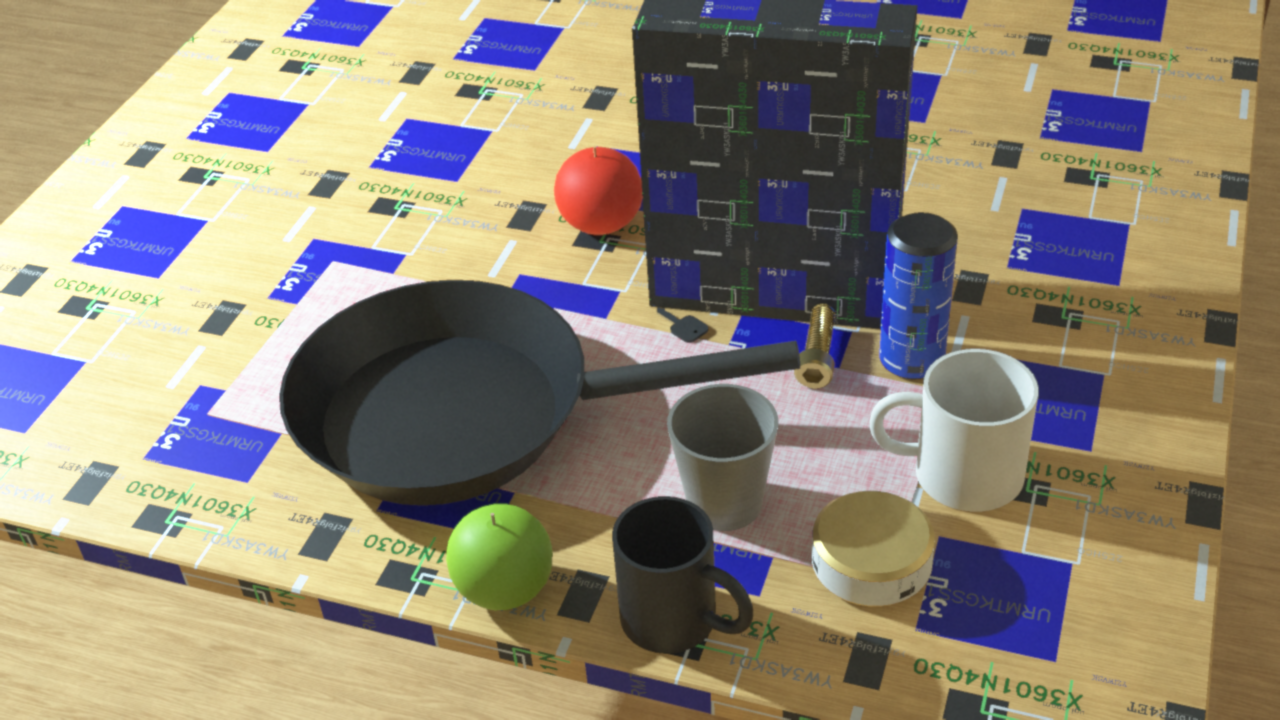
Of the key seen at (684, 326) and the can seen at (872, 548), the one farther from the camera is the key.
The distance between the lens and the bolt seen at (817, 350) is 1.25 metres.
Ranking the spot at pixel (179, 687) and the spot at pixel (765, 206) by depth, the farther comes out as the spot at pixel (179, 687).
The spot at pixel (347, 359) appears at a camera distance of 1.30 metres.
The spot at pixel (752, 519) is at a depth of 1.16 metres.
